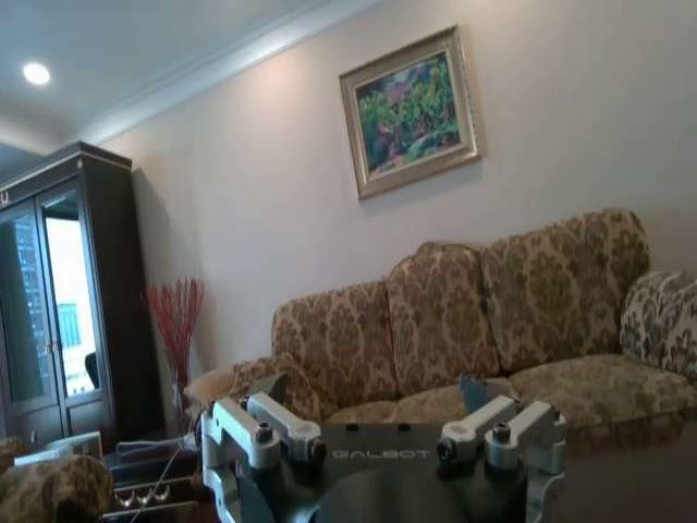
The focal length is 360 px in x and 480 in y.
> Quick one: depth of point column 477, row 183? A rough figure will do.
Estimated at 2.2m.
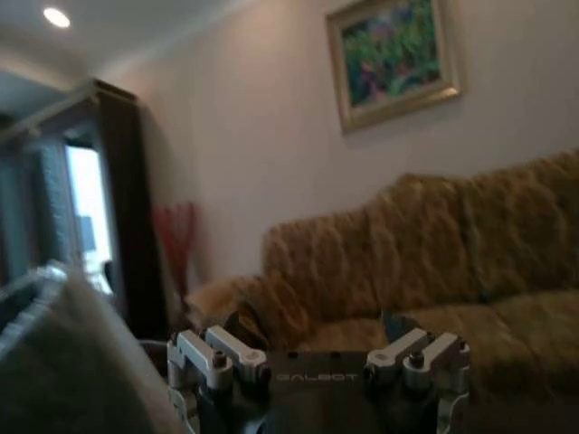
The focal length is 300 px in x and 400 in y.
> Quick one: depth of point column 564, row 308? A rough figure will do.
Estimated at 1.2m.
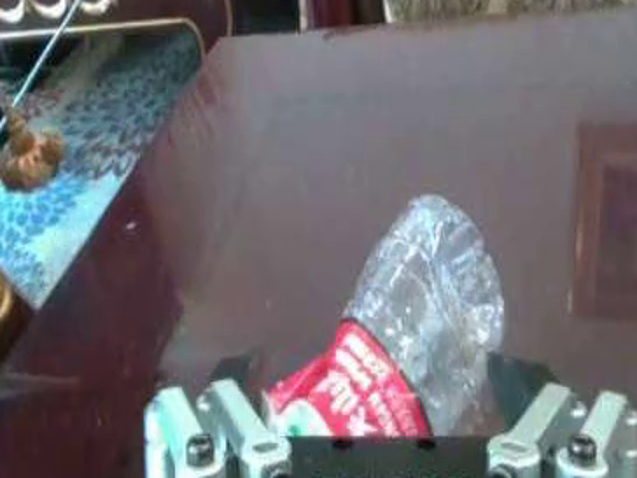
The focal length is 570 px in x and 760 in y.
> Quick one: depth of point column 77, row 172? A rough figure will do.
Estimated at 1.5m.
